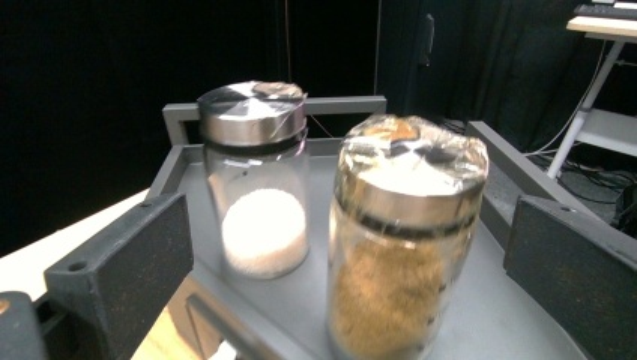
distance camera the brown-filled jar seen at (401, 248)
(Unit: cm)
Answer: ~11.4 cm
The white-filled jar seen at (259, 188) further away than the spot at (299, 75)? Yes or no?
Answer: No
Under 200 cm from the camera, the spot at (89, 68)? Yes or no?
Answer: Yes
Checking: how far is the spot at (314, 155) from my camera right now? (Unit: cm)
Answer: ~35.8 cm
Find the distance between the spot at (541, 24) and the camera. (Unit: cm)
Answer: ~175.3 cm
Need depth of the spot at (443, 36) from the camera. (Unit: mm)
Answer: ~1778 mm
